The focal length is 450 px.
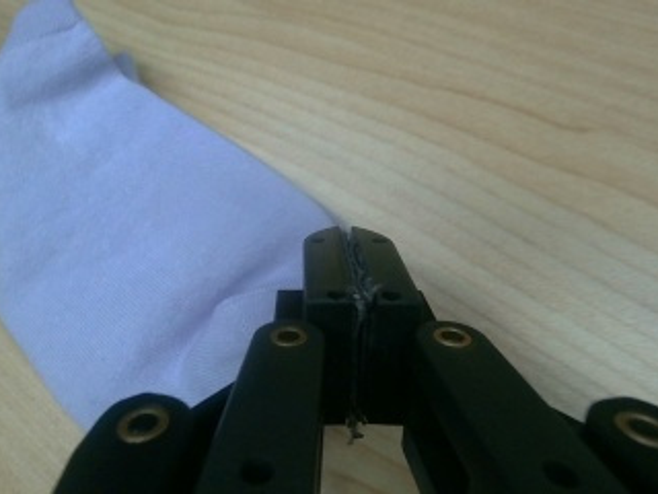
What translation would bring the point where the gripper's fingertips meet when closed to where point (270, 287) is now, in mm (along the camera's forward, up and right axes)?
(-3, -3, -16)

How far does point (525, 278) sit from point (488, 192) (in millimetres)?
29

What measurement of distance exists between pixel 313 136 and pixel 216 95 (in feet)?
0.143

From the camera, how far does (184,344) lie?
0.104 m

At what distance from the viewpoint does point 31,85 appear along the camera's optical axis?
128 millimetres

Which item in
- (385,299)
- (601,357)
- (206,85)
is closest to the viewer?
(385,299)

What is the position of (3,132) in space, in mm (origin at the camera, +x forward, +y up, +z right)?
(125, 34, -97)

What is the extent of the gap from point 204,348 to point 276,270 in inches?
1.02

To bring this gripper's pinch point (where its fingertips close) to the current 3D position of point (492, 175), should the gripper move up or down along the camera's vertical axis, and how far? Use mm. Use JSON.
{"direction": "up", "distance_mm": 29}

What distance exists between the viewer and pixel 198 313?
0.346ft

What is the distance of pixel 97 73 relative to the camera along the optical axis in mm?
137

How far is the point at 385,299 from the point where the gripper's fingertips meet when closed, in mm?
35

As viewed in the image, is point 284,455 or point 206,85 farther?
point 206,85

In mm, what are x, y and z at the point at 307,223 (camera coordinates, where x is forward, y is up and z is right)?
(118, 6, -6)

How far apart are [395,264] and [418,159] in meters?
0.069

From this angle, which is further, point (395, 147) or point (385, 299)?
point (395, 147)

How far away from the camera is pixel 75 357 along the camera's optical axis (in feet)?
0.337

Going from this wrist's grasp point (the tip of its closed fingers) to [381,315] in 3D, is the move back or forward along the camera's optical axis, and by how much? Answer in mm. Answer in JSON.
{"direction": "back", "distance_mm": 37}

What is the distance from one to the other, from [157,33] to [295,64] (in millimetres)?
65

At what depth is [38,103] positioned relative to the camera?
13.0 cm

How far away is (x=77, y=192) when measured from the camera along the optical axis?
12.5 centimetres

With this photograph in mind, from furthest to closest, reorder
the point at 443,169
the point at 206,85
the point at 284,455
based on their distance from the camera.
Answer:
the point at 206,85
the point at 443,169
the point at 284,455

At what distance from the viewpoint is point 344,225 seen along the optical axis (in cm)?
14.1

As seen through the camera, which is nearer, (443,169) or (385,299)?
(385,299)

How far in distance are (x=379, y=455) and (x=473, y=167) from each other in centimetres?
9.0

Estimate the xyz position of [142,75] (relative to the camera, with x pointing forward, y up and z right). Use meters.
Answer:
(0.175, 0.070, -0.075)

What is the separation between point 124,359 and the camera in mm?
100
